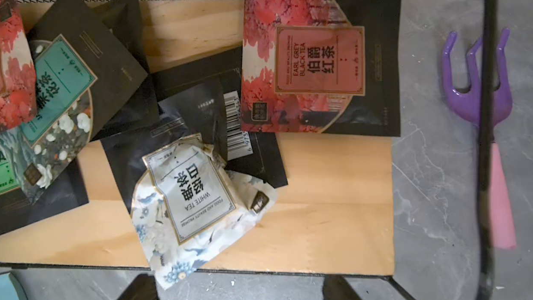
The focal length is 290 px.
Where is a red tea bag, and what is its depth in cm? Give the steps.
Pixel: (317, 65)
Opposite edges: (242, 57), (397, 61)
Apparent size = sqrt((397 - 242)^2 + (61 - 57)^2) = 155 px
Physical size: about 9.0 cm
Depth = focal length * physical size / apparent size = 290 * 9.0 / 155 = 16.8 cm
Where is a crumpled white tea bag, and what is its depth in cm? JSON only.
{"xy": [197, 197], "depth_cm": 15.5}
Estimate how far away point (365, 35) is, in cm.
17.0
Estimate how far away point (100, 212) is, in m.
0.174
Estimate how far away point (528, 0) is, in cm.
33.3
